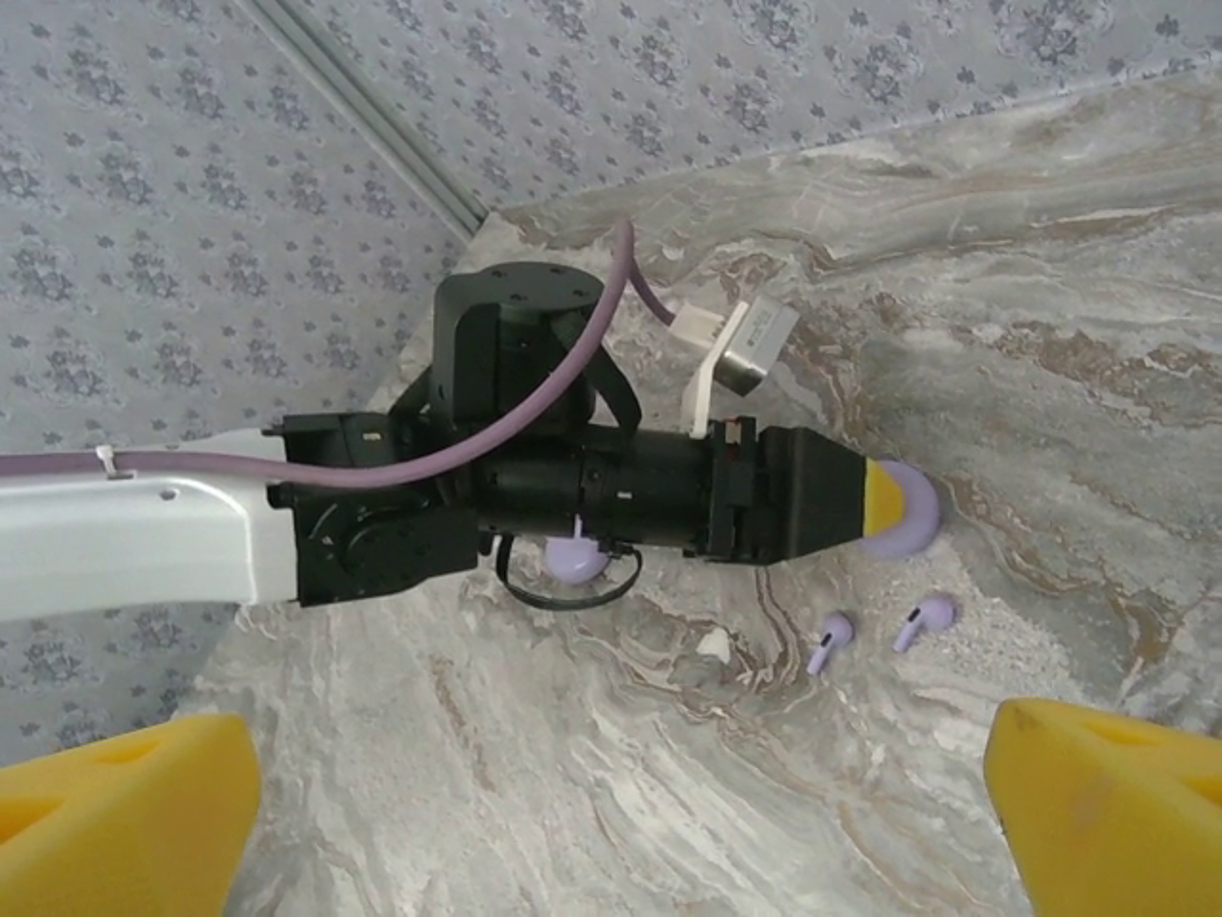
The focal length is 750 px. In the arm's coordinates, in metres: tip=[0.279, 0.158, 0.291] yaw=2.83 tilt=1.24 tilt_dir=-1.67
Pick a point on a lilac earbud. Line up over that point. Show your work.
Lilac earbud: at (936, 612)
Spot straight below the gripper: below the picture
Error right in the picture ≈ 0.013 m
Error up in the picture ≈ 0.140 m
Picture right, in the arm's axes = (cos(yaw), sin(yaw)) = (cos(2.83), sin(2.83)) = (-0.952, 0.307)
Picture up, in the arm's axes = (-sin(yaw), cos(yaw)) = (-0.307, -0.952)
Move = error right · picture right + error up · picture up = 0.013 · (-0.952, 0.307) + 0.140 · (-0.307, -0.952) = (-0.055, -0.129) m
Target = tip + move = (0.279, 0.158) + (-0.055, -0.129) = (0.224, 0.029) m
Distance to move = √((-0.055)² + (-0.129)²) = 0.140 m
Lined up before the move (within 0.02 m)? 0.140 ≥ 0.02, so no
